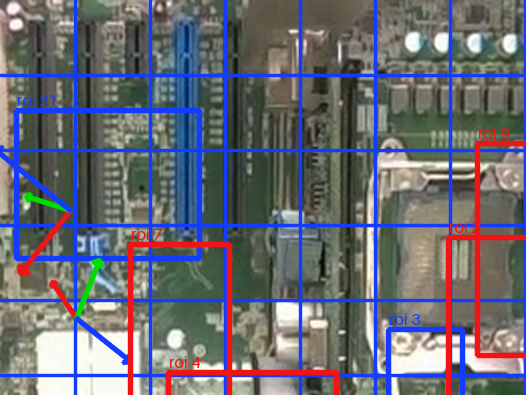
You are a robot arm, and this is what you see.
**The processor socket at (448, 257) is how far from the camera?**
34.5 cm.

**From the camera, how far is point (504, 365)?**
33.7 cm.

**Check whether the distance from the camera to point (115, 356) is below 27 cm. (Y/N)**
N.

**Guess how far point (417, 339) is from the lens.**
34.4 cm.

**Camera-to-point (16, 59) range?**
33.7 cm.

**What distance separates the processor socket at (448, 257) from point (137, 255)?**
13.4 cm.

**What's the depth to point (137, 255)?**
34.2 cm.

